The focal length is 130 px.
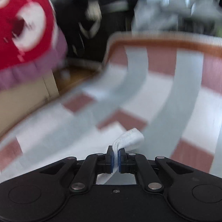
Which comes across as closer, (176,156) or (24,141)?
(176,156)

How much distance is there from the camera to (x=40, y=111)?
1.035 feet

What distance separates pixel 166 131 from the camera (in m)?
0.214

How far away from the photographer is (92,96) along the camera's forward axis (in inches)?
13.25

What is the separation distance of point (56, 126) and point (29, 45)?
0.666ft

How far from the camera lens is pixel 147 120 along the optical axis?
0.798 ft

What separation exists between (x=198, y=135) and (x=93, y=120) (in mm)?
205

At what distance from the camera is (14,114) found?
10.35 inches

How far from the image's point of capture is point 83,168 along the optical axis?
74 mm

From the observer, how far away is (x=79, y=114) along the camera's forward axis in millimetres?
283

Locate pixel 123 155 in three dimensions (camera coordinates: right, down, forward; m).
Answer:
(0.010, 0.037, 0.103)

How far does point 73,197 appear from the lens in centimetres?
4.7

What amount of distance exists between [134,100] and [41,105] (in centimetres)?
25.0

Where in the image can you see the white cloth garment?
(129, 139)

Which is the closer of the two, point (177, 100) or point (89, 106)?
point (177, 100)

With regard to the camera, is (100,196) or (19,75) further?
(19,75)

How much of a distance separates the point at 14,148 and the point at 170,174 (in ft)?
0.983

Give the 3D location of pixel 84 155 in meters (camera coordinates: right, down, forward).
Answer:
(-0.044, 0.071, 0.199)
